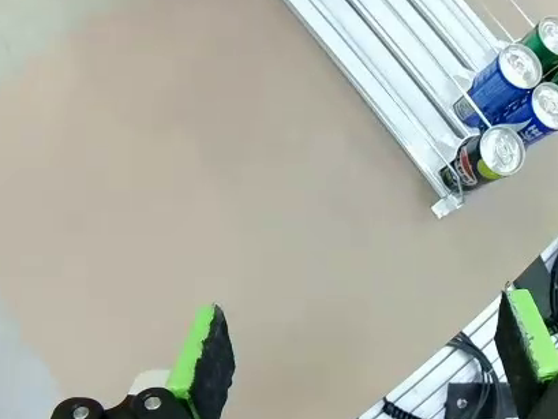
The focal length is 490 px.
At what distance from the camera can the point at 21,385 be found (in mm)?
1336

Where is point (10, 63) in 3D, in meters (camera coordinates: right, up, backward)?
(-0.931, 0.476, -1.472)

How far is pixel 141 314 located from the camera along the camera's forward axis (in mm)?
540

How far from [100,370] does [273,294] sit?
22.2 centimetres

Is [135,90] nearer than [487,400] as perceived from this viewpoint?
Yes

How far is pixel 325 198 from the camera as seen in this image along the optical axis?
571 millimetres

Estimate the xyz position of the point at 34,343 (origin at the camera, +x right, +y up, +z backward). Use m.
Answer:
(-0.291, -0.161, -0.526)

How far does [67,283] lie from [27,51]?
1283 mm

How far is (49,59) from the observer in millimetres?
575

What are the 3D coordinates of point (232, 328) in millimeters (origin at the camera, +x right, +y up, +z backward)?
(-53, -133, -544)

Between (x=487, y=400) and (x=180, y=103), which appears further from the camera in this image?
(x=487, y=400)

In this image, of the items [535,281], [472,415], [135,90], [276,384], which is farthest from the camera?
[535,281]

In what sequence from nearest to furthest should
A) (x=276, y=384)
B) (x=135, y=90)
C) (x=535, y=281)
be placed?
(x=276, y=384)
(x=135, y=90)
(x=535, y=281)

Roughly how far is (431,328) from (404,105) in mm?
272

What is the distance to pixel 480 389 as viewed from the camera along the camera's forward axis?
67.0 centimetres

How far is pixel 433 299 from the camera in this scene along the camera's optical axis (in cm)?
56.1

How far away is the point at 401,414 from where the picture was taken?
0.665 m

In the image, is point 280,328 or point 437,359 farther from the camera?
point 437,359

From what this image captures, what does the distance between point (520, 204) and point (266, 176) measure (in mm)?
326

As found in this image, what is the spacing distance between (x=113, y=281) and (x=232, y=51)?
0.311m

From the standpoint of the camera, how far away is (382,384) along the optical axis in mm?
543

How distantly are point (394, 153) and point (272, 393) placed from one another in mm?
318

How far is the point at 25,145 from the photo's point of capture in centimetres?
55.9
